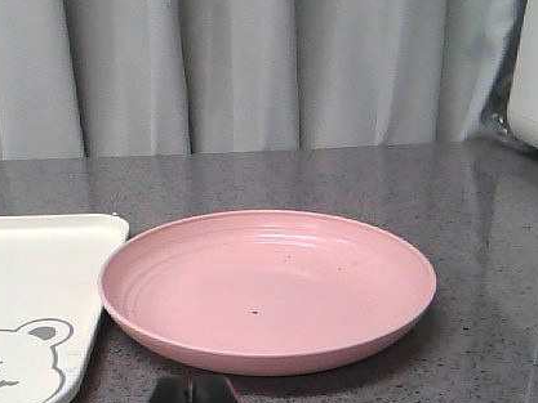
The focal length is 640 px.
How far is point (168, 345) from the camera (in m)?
0.31
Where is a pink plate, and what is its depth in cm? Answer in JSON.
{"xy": [231, 291], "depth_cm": 40.6}
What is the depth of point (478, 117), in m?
0.73
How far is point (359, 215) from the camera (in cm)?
54.0
